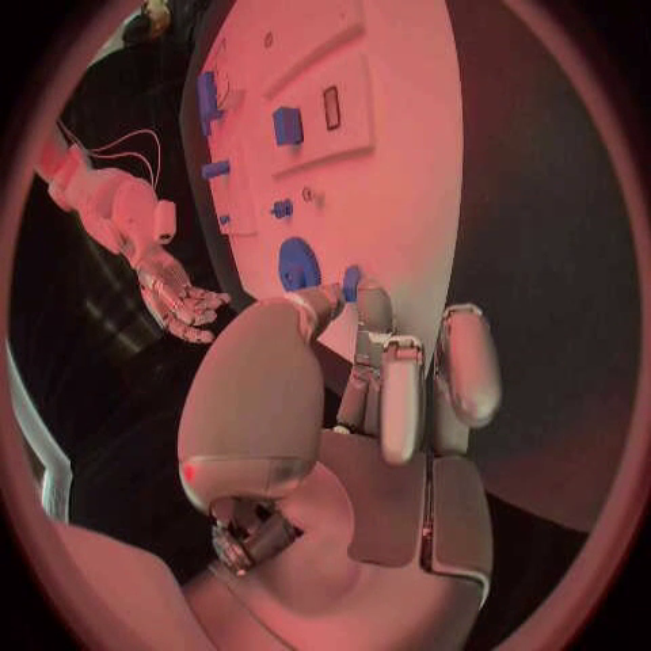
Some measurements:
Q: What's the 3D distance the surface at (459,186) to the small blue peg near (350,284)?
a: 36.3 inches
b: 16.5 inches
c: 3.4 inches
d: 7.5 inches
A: c: 3.4 inches
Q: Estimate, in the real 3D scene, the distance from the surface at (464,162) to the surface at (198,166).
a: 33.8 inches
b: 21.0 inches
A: b: 21.0 inches
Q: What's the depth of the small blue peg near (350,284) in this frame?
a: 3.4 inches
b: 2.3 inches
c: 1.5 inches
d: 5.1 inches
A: d: 5.1 inches
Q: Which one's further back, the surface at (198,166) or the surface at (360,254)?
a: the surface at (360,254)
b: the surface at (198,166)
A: b: the surface at (198,166)
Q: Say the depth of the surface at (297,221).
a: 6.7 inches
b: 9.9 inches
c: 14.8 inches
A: a: 6.7 inches
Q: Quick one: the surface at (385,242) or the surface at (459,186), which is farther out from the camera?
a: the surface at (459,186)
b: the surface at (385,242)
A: b: the surface at (385,242)
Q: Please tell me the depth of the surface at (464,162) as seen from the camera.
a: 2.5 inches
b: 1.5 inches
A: a: 2.5 inches
